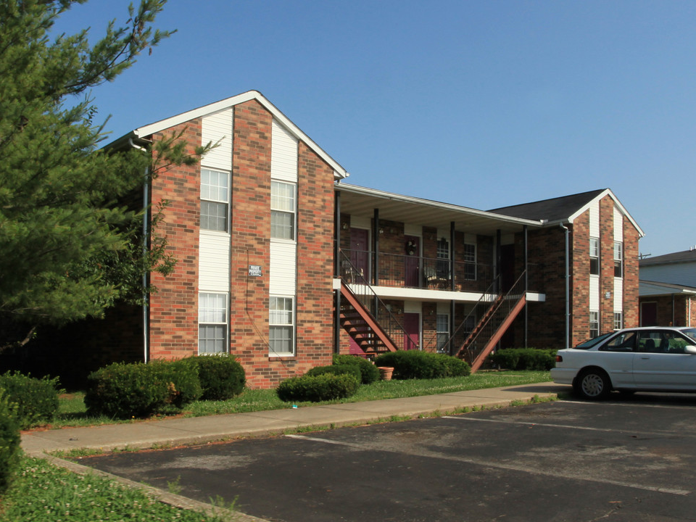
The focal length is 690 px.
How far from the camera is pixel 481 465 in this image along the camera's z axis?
7.71 metres

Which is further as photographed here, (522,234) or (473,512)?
(522,234)

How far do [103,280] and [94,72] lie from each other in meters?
4.60

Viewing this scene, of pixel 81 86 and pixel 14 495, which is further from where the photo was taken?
pixel 81 86

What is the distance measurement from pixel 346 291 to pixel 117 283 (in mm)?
7153

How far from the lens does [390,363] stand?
19.9m

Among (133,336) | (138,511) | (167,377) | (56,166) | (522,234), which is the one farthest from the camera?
(522,234)

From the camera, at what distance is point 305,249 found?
59.2ft

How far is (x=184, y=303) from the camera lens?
51.5ft

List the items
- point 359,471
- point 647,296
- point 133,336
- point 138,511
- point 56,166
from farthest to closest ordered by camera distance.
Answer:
point 647,296 > point 133,336 > point 56,166 > point 359,471 > point 138,511

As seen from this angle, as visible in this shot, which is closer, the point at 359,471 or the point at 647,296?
the point at 359,471

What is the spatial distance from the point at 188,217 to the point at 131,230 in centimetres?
228

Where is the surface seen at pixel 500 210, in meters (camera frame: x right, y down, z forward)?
(6.97, -2.30, 31.82)

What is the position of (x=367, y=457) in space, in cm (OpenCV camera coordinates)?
(23, 234, 828)

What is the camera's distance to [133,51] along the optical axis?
11.3 meters

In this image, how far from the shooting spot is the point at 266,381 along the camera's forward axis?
16.9 metres

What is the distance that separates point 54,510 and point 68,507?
11 cm

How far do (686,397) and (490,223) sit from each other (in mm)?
11841

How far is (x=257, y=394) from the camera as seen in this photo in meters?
15.3

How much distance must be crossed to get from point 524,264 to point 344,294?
9398 millimetres

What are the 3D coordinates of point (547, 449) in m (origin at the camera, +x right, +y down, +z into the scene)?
(2.49, 2.35, 8.69)

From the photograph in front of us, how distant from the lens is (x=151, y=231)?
15095 millimetres

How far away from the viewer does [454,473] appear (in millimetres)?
7287
